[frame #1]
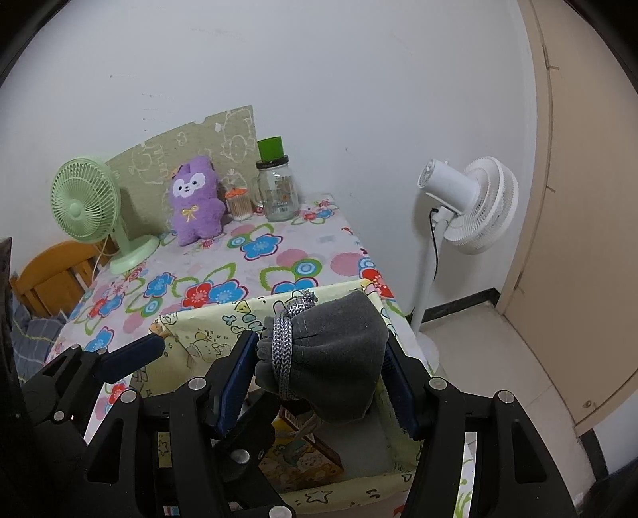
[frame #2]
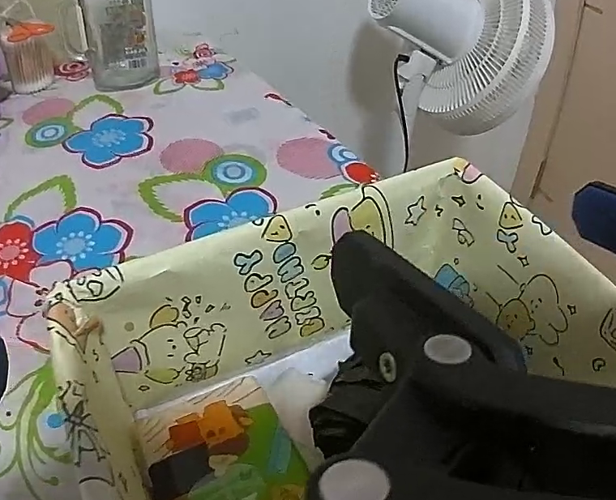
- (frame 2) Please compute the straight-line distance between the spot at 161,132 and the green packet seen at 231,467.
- ~0.339 m
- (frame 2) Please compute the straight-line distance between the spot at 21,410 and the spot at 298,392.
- It comes to 0.144 m.
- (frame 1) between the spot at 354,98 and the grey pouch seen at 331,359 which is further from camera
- I'd go with the spot at 354,98.
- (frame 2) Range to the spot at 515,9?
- Maybe 0.597 m.
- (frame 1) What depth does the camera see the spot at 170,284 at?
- Maybe 0.407 m.
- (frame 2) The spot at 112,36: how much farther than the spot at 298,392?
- 0.225 m behind.
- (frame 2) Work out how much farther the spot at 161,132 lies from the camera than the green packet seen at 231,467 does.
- 0.265 m.
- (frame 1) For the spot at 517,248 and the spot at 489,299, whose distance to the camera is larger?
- I think the spot at 489,299.
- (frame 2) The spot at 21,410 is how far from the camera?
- Roughly 0.221 m from the viewpoint.
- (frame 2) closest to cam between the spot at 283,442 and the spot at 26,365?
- The closer one is the spot at 283,442.
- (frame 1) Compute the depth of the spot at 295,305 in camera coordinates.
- 0.110 m.
